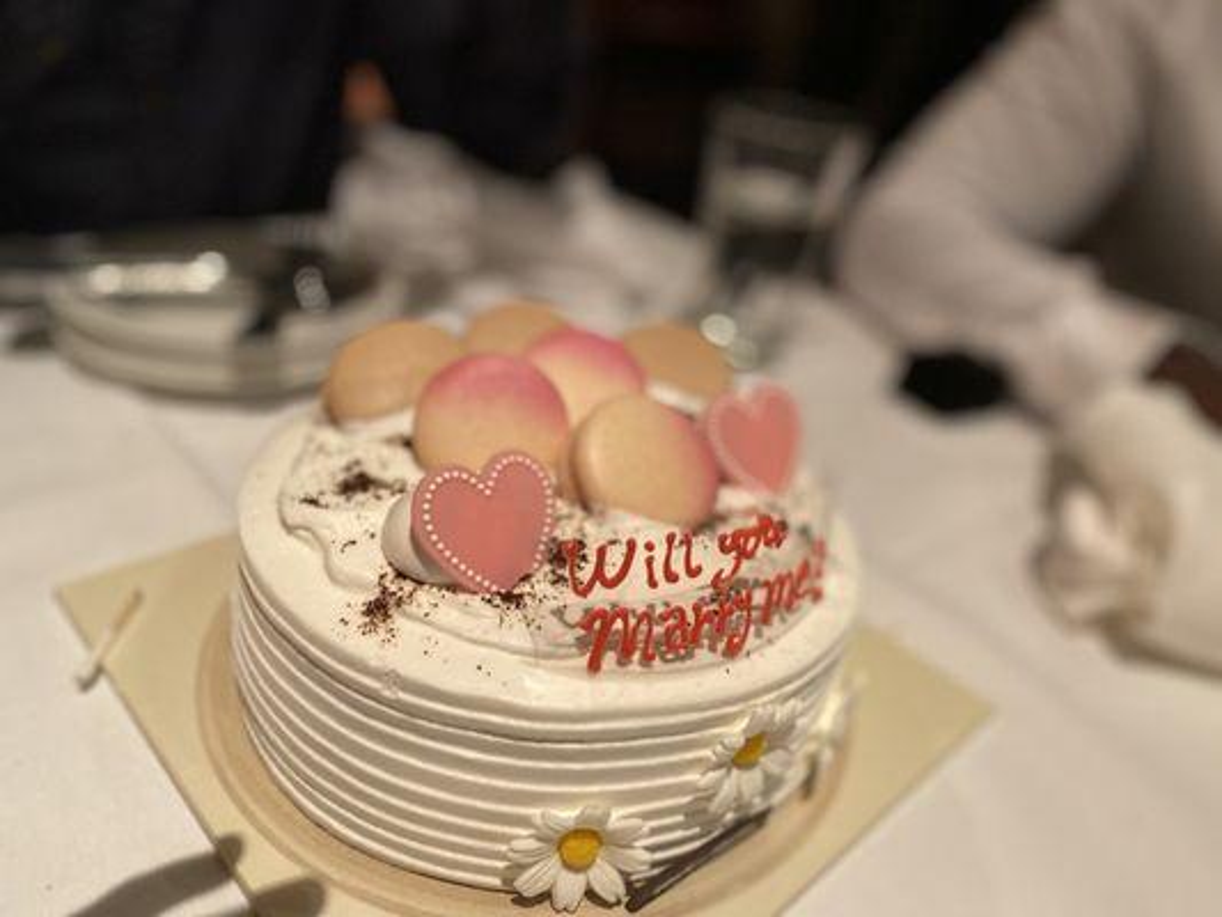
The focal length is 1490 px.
Query: Grasp planning: width of the macaron at column 489, row 413 (millimetres)? A rough figure will do. Leave out the unit.
Result: 44
Query: How long is the clear glass at column 769, row 209 at its longest point (millimetres)? A rough figure will do. Leave out the unit.
Result: 138
Query: What's the distance to the macaron at column 489, row 413 from the camera position (millimetres)? A rough figure will do. Leave out the unit.
Result: 440
Query: Not the length, the width: how wide is the clear glass at column 769, row 209 (millimetres)? A rough figure will do. Leave out the unit.
Result: 69
Query: Find the distance between the fondant daisy flower at column 578, row 856 and the camera. (Unit: millimetres) A rough figure will do. Leave out the unit.
Result: 408
